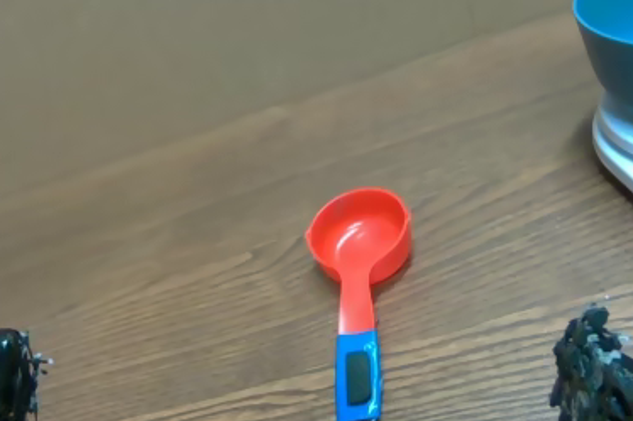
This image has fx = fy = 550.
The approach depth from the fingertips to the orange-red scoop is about 233 mm.
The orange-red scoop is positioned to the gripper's right.
